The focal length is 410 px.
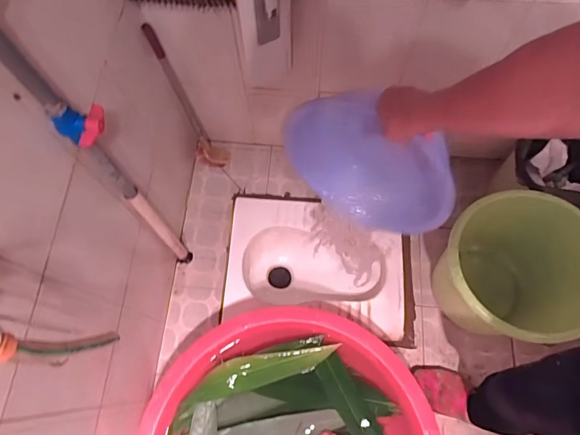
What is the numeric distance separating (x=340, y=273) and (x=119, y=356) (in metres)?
0.685

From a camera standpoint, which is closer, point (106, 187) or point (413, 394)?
point (106, 187)

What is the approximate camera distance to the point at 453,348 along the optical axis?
113.7cm

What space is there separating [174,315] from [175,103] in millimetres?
580

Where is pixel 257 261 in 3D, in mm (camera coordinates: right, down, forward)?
(-110, 146, 1372)

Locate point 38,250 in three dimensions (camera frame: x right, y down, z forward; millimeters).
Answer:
(-379, 50, 621)

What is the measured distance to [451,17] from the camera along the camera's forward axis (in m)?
0.833

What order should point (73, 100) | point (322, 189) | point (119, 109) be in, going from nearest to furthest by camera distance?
point (73, 100)
point (119, 109)
point (322, 189)

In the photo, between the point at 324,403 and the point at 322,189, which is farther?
the point at 324,403

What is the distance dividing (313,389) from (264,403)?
0.414 ft

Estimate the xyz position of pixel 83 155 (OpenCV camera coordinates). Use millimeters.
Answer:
(-347, -104, 693)

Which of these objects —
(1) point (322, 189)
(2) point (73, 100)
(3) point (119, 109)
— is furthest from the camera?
(1) point (322, 189)

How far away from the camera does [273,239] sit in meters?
1.333

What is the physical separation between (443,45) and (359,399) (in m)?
0.851

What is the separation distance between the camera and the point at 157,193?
1.032m

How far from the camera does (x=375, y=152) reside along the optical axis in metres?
0.876

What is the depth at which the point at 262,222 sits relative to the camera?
127.5 centimetres

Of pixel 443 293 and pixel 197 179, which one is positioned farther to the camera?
pixel 197 179

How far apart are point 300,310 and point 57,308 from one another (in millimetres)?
546

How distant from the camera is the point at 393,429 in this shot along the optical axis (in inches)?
39.81

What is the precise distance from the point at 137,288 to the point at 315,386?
49.6cm

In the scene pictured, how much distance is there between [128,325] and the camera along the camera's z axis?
2.968 ft

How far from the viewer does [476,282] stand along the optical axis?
1.267 m
